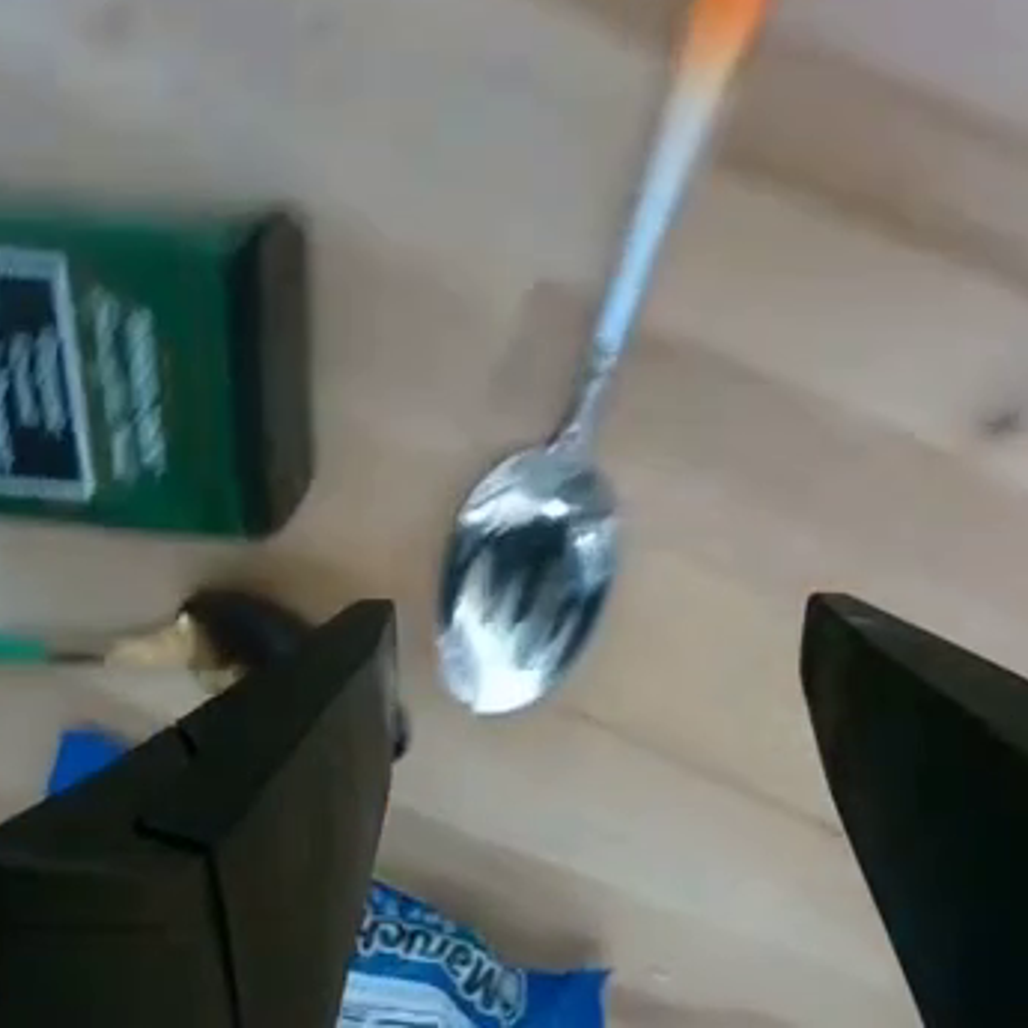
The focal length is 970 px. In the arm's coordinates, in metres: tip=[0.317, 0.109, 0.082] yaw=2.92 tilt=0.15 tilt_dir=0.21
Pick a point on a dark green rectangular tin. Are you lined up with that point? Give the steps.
Dark green rectangular tin: at (52, 365)
Where the gripper would land: (646, 393)
Offset right in the picture ≈ -0.101 m
Offset up in the picture ≈ 0.012 m
Picture right, in the arm's axes = (cos(yaw), sin(yaw)) = (cos(2.92), sin(2.92)) = (-0.976, 0.220)
Picture up, in the arm's axes = (-sin(yaw), cos(yaw)) = (-0.220, -0.976)
Move = offset right × picture right + offset up × picture up = -0.101 × (-0.976, 0.220) + 0.012 × (-0.220, -0.976) = (0.096, -0.034) m
Target = tip + move = (0.317, 0.109) + (0.096, -0.034) = (0.413, 0.075) m
Length of the move = √(0.096² + (-0.034)²) = 0.102 m
Lined up (within 0.02 m)? 0.102 ≥ 0.02, so no
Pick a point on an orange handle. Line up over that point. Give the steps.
Orange handle: at (725, 10)
Where the gripper would land: (646, 393)
Offset right in the picture ≈ 0.010 m
Offset up in the picture ≈ 0.068 m
Picture right, in the arm's axes = (cos(yaw), sin(yaw)) = (cos(2.92), sin(2.92)) = (-0.976, 0.220)
Picture up, in the arm's axes = (-sin(yaw), cos(yaw)) = (-0.220, -0.976)
Move = offset right × picture right + offset up × picture up = 0.010 × (-0.976, 0.220) + 0.068 × (-0.220, -0.976) = (-0.025, -0.064) m
Target = tip + move = (0.317, 0.109) + (-0.025, -0.064) = (0.292, 0.045) m
Length of the move = √((-0.025)² + (-0.064)²) = 0.069 m
Lined up to begin with (within 0.02 m)? 0.069 ≥ 0.02, so no
